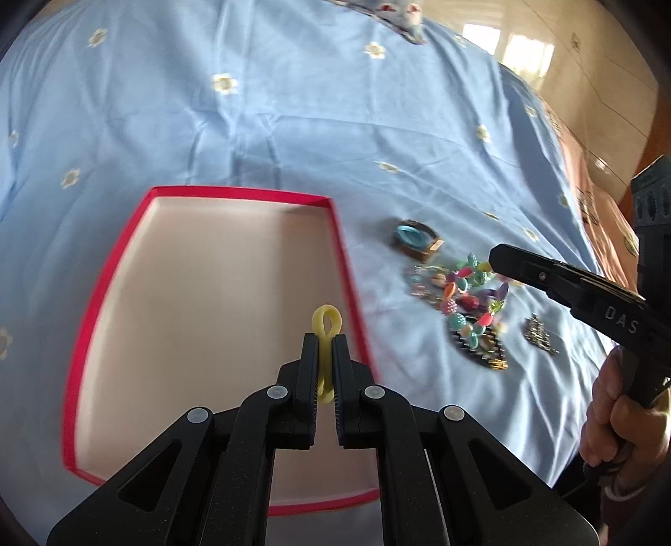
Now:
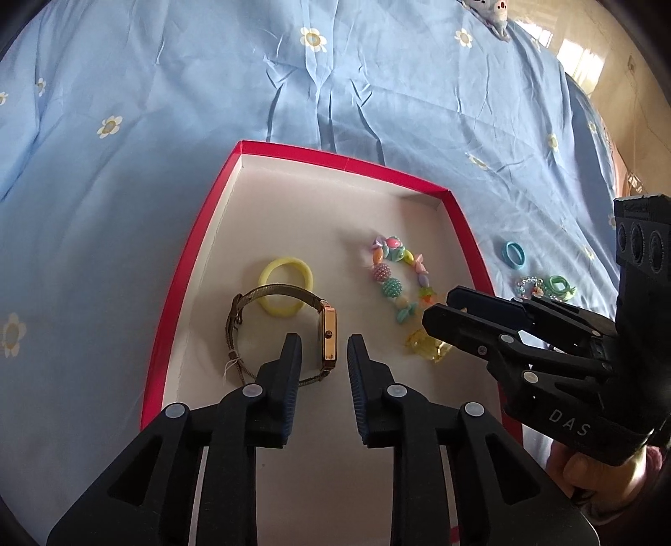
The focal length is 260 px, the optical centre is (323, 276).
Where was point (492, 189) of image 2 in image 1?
[398, 190]
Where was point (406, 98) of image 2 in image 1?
[316, 121]
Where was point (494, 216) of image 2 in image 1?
[390, 215]
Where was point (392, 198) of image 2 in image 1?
[278, 214]
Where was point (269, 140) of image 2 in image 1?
[188, 180]
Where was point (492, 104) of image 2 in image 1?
[408, 109]
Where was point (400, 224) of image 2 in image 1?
[276, 235]
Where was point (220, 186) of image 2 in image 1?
[133, 226]
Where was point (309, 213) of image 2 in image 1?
[198, 237]
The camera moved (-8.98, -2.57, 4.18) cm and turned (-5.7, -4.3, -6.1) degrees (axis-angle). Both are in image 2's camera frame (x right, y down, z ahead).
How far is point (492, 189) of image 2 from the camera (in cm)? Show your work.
In image 1: (398, 190)
Lens distortion: too large to triangulate
Depth ≈ 30.2 cm
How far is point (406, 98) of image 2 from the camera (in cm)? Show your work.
In image 1: (316, 121)
Lens distortion: too large to triangulate
Depth ≈ 33.8 cm
